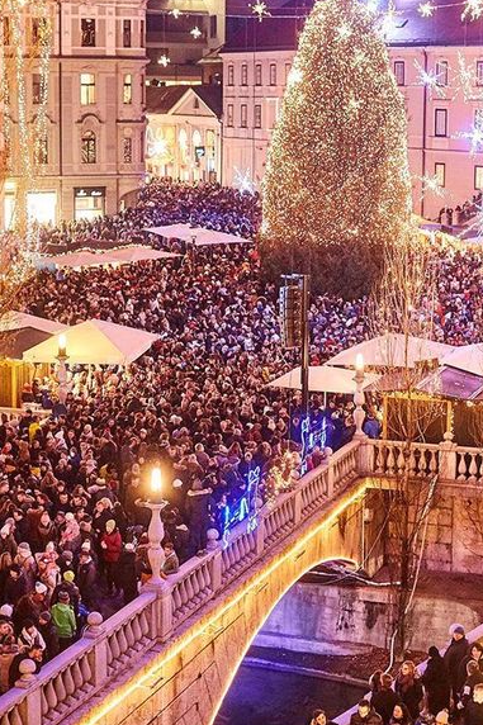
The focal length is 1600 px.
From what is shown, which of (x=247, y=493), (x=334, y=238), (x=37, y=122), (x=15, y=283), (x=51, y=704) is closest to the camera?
(x=51, y=704)

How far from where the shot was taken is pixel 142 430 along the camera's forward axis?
88.2 feet

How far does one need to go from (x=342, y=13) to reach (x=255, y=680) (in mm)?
20694

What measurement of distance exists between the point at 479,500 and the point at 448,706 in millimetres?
9308

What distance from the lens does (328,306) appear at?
42596 mm

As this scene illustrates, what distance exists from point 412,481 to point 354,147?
19032 millimetres

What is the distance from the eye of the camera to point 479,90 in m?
70.7

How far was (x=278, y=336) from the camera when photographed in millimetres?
37647

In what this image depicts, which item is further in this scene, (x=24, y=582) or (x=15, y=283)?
(x=15, y=283)

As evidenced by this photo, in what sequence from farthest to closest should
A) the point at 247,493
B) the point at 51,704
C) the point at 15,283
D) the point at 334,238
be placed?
the point at 334,238, the point at 15,283, the point at 247,493, the point at 51,704

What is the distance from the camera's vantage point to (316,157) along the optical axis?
149ft

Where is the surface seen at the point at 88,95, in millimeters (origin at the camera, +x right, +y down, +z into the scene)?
(-7390, -12858, 77278)

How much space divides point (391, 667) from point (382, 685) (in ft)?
32.6

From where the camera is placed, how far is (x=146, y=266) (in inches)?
1921

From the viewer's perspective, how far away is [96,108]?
7759 centimetres

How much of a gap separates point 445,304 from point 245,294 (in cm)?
561

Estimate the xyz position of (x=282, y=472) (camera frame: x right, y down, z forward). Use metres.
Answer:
(0.64, 1.73, 25.30)

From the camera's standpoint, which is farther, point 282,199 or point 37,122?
point 37,122

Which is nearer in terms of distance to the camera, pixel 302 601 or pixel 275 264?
pixel 302 601

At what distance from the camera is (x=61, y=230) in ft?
214

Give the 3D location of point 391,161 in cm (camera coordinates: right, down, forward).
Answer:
(427, -573, 4565)

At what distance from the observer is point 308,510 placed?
85.3 ft

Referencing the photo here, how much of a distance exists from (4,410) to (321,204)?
1608cm
